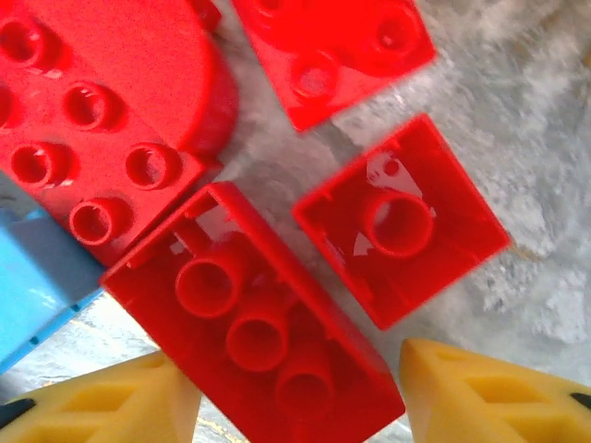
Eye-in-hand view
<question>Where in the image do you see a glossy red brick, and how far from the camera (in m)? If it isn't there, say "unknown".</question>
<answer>[249, 323], 0.08 m</answer>
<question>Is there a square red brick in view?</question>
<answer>Yes.</answer>
